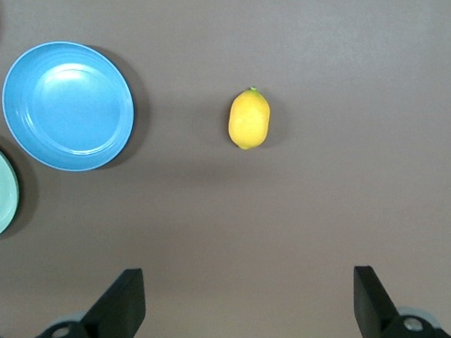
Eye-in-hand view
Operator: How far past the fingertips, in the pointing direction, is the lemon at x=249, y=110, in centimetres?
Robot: Roughly 34.9 centimetres.
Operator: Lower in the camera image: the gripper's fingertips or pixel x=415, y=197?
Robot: The gripper's fingertips.
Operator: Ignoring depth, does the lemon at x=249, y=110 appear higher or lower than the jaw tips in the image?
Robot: Higher.
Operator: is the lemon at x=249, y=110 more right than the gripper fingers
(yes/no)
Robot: no
